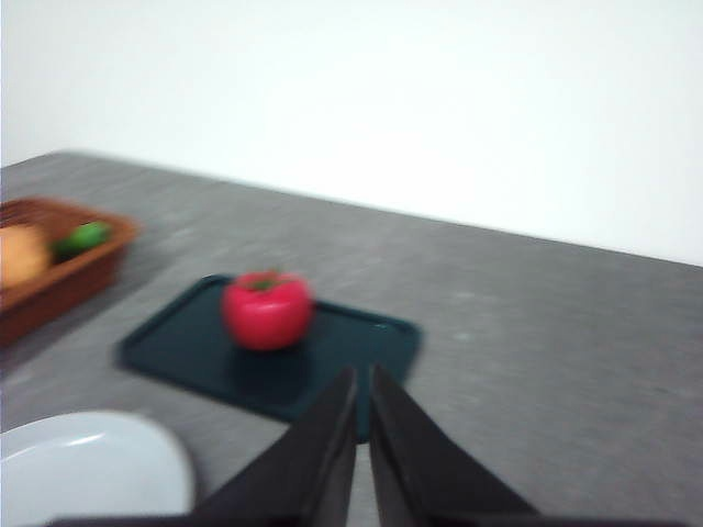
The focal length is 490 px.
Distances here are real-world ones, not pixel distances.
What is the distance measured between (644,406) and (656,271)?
277 millimetres

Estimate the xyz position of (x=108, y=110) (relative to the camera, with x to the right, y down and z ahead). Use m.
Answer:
(-0.454, -0.274, 0.897)

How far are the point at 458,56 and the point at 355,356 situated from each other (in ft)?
1.395

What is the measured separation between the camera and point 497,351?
19.51 inches

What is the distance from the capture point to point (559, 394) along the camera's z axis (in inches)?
17.61

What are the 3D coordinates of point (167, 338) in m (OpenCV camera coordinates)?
(-0.189, 0.076, 0.489)

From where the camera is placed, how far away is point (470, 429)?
409 millimetres

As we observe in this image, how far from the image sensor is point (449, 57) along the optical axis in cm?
65.9

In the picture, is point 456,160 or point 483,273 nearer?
point 483,273

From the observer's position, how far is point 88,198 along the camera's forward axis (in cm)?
78.2

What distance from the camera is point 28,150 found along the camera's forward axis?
1010mm

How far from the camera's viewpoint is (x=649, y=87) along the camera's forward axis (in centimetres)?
59.5

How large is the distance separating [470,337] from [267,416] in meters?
0.223

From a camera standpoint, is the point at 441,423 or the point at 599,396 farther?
the point at 599,396

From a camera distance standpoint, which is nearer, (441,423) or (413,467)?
(413,467)

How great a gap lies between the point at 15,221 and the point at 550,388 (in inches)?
24.67

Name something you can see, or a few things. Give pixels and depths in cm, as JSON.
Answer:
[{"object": "tray", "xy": [352, 351], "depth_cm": 48.2}, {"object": "tomato", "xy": [266, 310], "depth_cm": 44.3}]

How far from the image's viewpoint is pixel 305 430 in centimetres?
8.9
